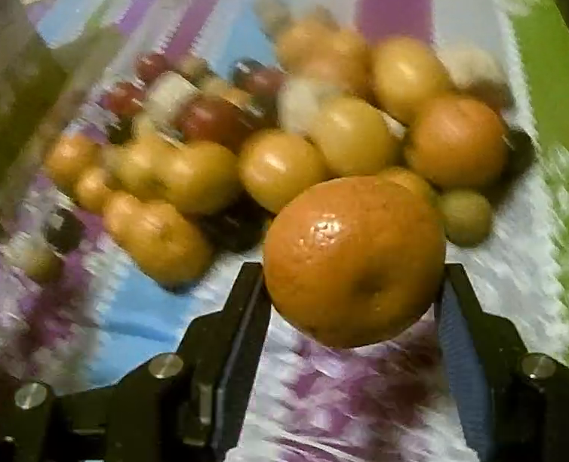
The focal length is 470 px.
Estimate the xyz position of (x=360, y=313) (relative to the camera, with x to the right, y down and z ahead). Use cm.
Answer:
(1.8, 2.0, 10.8)

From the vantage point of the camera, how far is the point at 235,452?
18.1 centimetres

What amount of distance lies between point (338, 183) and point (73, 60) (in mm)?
395

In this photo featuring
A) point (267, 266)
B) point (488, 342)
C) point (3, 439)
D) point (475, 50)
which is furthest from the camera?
point (475, 50)

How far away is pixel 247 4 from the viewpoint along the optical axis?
399 mm

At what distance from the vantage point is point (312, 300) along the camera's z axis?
4.25 inches

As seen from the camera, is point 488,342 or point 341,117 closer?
point 488,342

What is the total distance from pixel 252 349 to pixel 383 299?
3.3 cm

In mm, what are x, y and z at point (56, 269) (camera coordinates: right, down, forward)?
(-154, 29, 286)

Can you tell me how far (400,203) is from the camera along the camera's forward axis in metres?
0.11

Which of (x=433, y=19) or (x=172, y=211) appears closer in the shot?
(x=172, y=211)

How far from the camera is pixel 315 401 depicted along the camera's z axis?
18.5cm

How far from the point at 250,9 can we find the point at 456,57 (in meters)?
0.24

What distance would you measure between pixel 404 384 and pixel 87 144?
0.810 ft

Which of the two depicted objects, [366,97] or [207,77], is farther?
[207,77]

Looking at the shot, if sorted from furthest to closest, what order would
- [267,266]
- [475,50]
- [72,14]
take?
[72,14], [475,50], [267,266]

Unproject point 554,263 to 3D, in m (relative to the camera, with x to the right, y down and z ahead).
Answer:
(0.111, 0.016, 0.170)

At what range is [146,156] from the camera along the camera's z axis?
0.23 m

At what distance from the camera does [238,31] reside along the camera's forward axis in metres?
0.38

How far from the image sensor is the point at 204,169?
8.50 inches

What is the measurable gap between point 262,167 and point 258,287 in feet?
0.33

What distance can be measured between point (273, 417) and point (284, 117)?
0.14m

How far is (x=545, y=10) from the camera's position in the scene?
0.24 m
